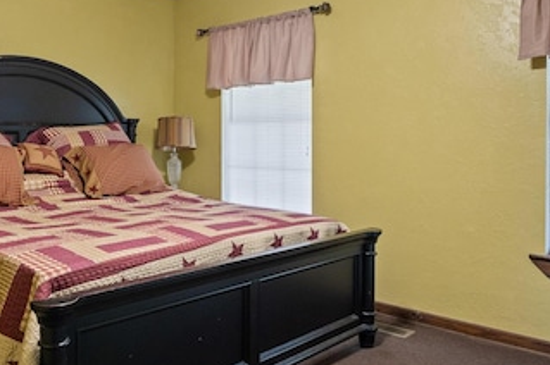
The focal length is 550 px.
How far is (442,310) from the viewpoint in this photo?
3.59 meters

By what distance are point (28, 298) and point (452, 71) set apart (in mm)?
2731

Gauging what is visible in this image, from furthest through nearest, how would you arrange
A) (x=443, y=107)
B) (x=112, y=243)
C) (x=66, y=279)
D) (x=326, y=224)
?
(x=443, y=107) → (x=326, y=224) → (x=112, y=243) → (x=66, y=279)

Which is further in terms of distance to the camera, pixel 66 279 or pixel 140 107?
pixel 140 107

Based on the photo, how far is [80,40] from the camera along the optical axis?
407 cm

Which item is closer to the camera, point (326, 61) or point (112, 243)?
point (112, 243)

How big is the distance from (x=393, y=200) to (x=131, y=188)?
1.69 metres

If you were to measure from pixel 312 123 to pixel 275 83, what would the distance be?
1.48ft

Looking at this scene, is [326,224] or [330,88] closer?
[326,224]

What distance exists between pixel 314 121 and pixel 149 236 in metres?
2.09

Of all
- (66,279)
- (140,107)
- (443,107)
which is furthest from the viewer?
(140,107)

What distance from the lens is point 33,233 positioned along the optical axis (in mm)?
2233

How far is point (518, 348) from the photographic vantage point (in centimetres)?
331

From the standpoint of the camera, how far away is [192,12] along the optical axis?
15.5ft

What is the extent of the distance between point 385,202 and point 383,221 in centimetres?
12

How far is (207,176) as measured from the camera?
15.6 feet

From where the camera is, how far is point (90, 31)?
4.14 metres

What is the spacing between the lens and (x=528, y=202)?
10.7 feet

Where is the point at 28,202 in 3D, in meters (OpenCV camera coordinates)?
(-1.41, 0.12, 2.98)

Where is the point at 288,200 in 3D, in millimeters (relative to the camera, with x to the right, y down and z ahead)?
(82, 129, 4283)

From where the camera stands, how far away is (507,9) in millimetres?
3247

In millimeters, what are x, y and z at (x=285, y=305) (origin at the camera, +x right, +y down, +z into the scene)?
(30, 549, 2588)

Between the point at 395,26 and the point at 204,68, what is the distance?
1716 millimetres
